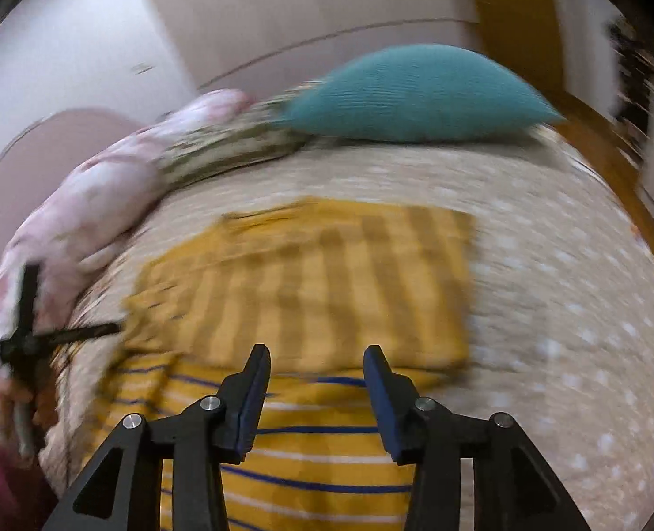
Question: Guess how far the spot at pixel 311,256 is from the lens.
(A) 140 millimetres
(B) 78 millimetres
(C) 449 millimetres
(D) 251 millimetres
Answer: D

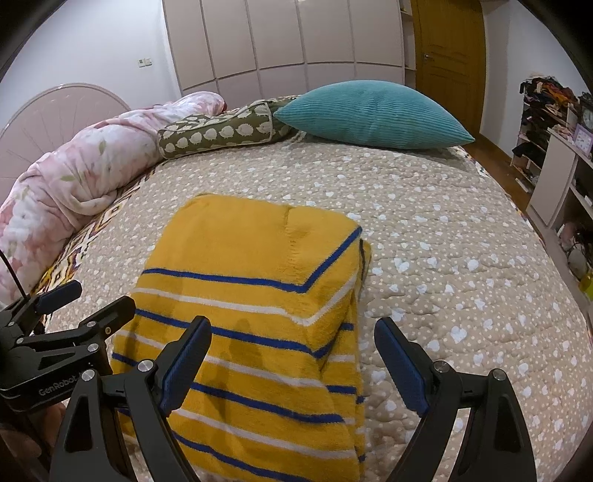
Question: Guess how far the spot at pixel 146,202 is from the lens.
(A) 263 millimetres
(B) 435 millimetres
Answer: B

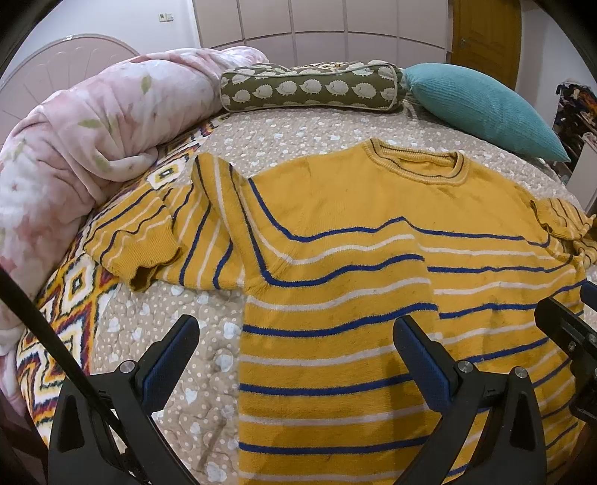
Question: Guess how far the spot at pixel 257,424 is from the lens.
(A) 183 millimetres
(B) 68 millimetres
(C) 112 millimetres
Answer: C

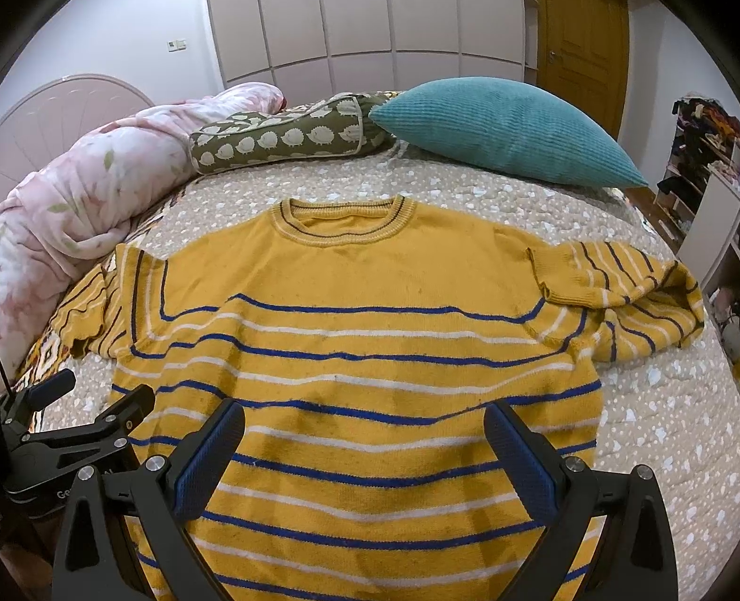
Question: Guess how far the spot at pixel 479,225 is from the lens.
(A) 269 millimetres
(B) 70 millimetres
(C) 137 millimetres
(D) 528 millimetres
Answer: A

